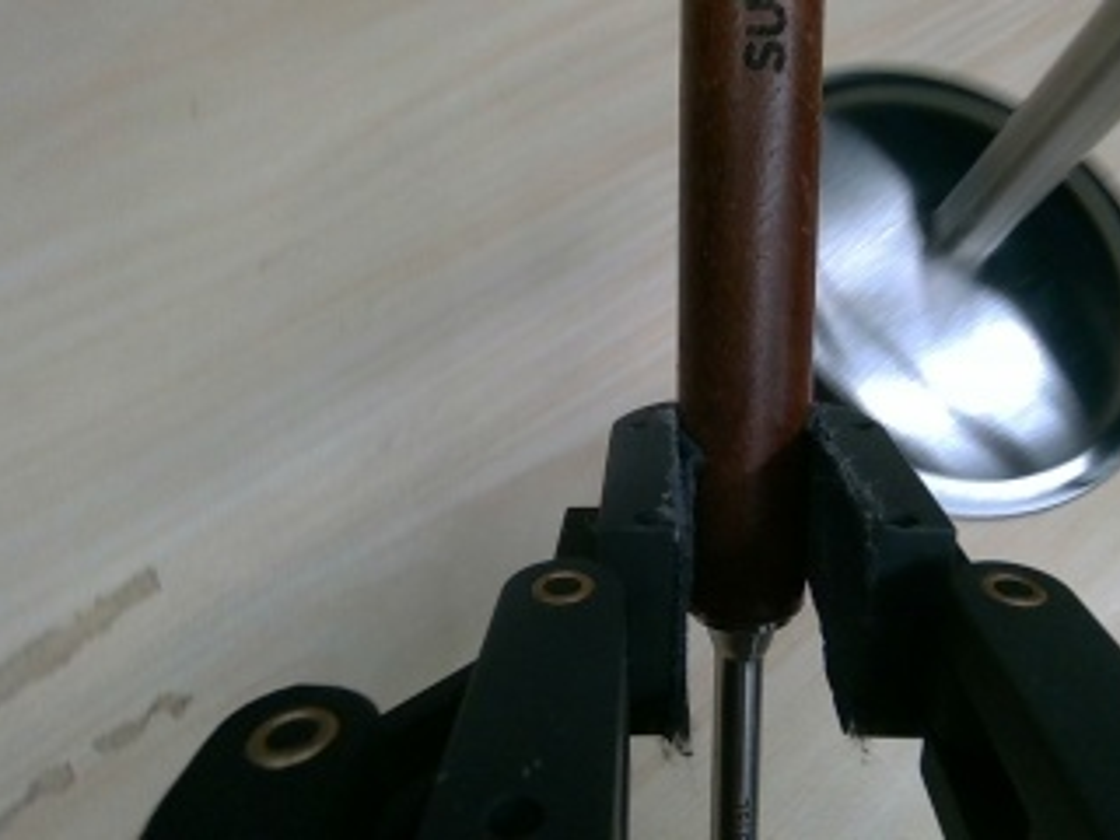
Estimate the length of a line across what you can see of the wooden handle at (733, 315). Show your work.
Real size ≈ 1.6 cm
Endpoints: (680, 315), (813, 315)
Size in the image = 813 − 680 = 133 px
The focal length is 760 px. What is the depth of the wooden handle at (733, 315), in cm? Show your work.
Depth = focal length × real size / size in the image = 760 × 1.6 / 133 = 9.1 cm
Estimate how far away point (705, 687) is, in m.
0.173
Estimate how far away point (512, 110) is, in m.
0.218
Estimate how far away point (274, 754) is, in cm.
5.5
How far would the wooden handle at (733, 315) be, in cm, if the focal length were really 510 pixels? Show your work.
Depth = focal length × real size / size in the image = 510 × 1.6 / 133 = 6.1 cm
